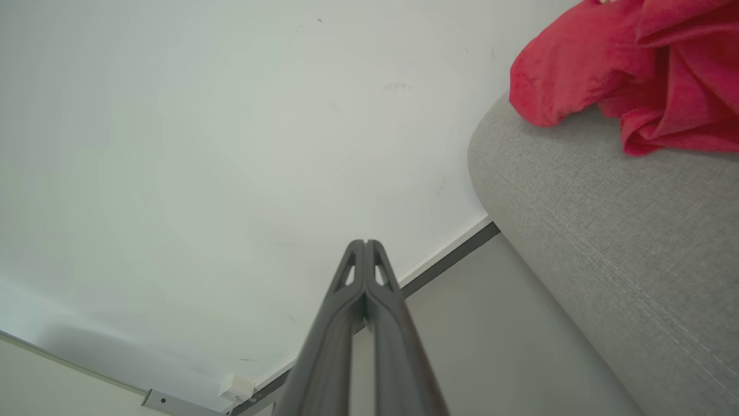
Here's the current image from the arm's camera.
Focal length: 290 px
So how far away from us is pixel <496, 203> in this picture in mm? 360
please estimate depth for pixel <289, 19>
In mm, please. 450
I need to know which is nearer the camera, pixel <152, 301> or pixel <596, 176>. pixel <596, 176>
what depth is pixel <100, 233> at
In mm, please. 633
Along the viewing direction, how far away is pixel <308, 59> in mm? 484
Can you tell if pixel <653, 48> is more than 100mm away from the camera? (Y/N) Y.
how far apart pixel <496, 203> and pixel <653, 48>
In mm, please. 216
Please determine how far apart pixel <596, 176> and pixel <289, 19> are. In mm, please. 488
